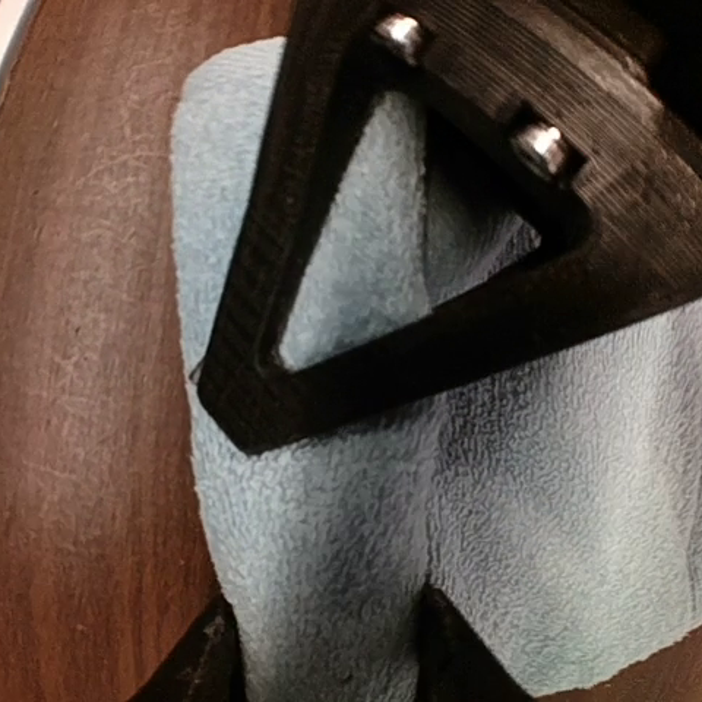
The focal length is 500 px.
Query: how far is the light blue towel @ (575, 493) away from the gripper tips
Give it in m. Roughly is fine. Just the number.
Result: 0.06
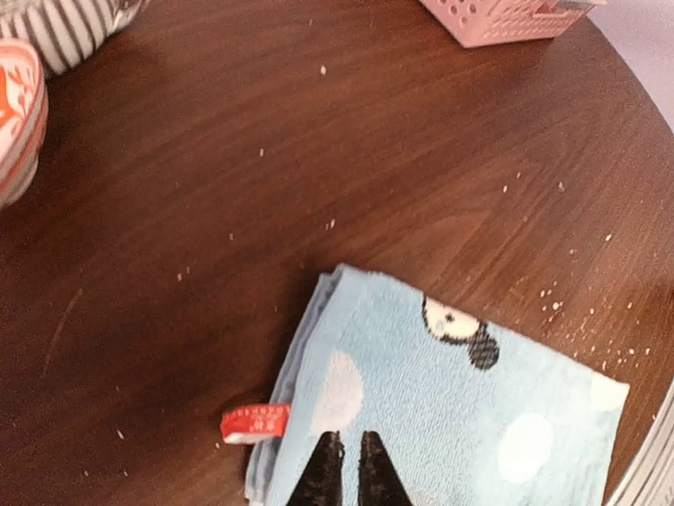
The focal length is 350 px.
Query: how far is the pink basket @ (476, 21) away from the gripper tips
Give it in m. Roughly is fine. Just the number.
Result: 0.30
